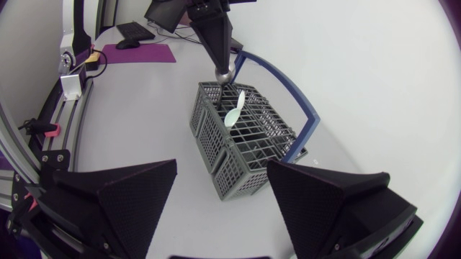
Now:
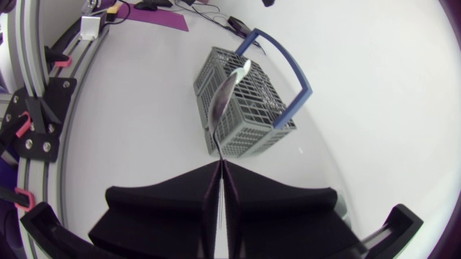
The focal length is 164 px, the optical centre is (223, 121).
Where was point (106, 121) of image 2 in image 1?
hidden
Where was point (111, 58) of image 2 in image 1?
[100, 113]
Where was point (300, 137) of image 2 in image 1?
[313, 148]
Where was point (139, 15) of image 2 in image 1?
[122, 56]
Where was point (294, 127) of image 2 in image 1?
[305, 152]
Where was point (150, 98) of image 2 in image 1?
[148, 153]
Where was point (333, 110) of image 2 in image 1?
[341, 108]
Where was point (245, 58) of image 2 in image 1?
[238, 85]
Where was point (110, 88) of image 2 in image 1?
[105, 149]
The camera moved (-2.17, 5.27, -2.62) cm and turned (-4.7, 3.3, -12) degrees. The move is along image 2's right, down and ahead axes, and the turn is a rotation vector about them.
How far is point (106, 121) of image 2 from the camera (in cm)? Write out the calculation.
Same point in image 1: hidden, so can't triangulate
Depth by eye ≈ 24.0 cm
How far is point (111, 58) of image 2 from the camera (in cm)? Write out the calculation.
Same point in image 1: (100, 113)
Lens distortion: too large to triangulate
Depth by eye ≈ 32.7 cm
